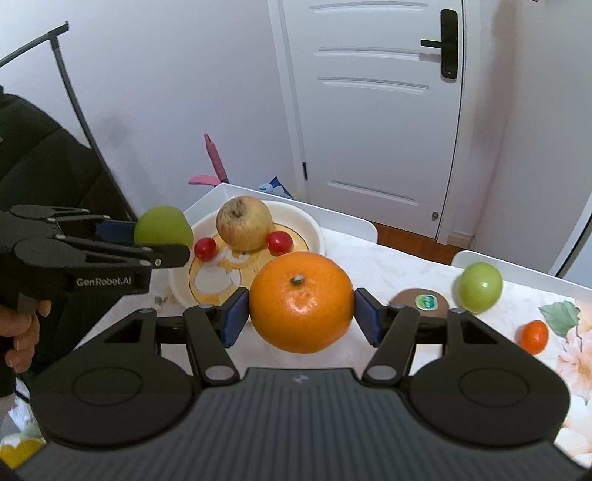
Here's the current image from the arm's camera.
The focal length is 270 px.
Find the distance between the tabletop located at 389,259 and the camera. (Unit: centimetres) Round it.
34 cm
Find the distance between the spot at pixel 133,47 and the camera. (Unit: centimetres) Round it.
58 cm
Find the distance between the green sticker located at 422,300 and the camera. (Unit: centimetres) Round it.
25 cm
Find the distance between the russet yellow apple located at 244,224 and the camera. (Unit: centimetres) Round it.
33 cm
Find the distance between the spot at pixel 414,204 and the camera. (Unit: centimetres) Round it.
128 cm
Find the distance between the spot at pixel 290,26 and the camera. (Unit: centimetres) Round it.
100 cm
